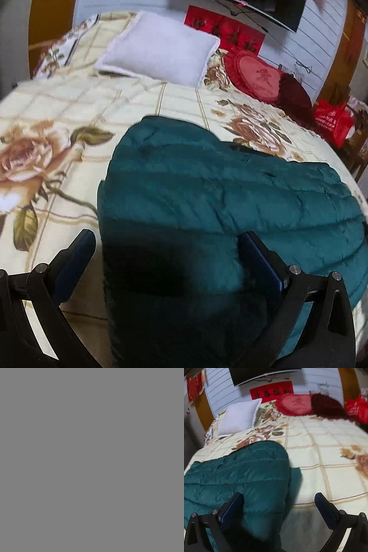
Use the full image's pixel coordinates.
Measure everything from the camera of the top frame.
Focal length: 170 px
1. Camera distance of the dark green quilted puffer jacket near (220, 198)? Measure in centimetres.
About 12.3 cm
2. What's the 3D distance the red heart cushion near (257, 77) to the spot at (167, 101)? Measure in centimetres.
About 73.7 cm
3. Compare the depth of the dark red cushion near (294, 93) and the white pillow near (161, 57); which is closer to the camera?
The white pillow
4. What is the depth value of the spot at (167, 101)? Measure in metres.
About 0.392 m
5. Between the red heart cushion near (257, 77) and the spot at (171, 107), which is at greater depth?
The red heart cushion near (257, 77)
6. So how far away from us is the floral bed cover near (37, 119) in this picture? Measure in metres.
About 0.235 m
